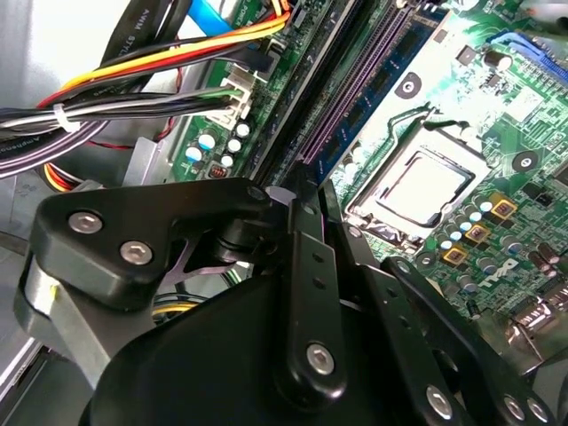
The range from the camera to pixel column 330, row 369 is 6.6 cm.
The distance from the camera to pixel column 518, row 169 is 17.7 cm.
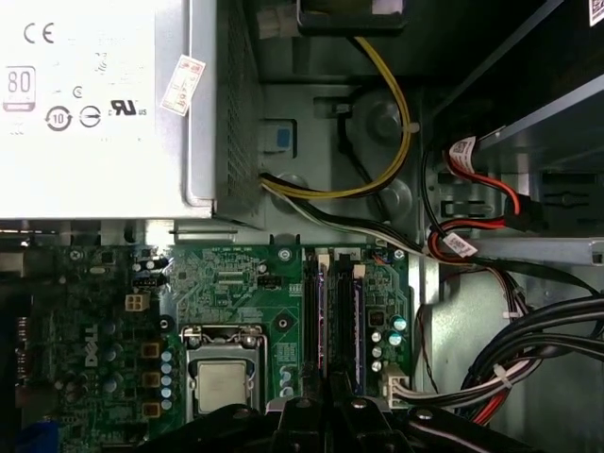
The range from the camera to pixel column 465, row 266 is 25.1 cm.
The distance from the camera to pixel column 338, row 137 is 25.0 cm.
